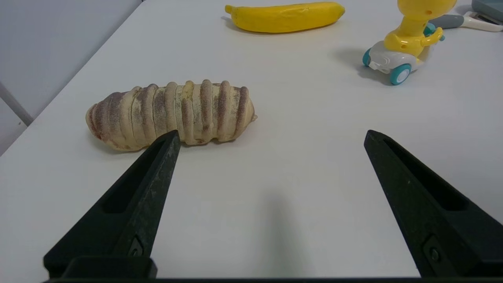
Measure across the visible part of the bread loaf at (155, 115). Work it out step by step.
Actual span ≈ 15.1 cm
Edge pixels: (86, 122), (253, 107)
Span in the image = √((253 - 86)² + (122 - 107)²) = 168 px
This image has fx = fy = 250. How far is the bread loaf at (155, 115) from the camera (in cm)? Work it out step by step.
Depth = focal length · actual span / span in the image = 250 · 15.1 / 168 = 22.5 cm
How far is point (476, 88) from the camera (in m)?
0.296
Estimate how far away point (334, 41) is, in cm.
39.0
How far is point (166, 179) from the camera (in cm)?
10.4
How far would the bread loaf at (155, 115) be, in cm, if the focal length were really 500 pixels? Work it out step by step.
Depth = focal length · actual span / span in the image = 500 · 15.1 / 168 = 44.9 cm
